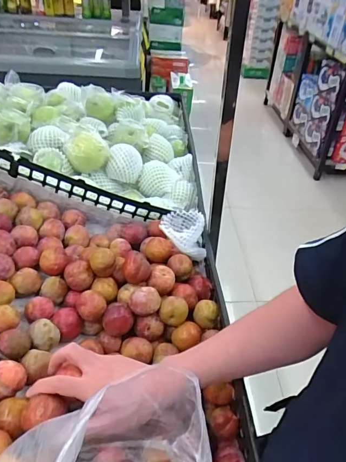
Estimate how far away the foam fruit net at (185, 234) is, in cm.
72.0
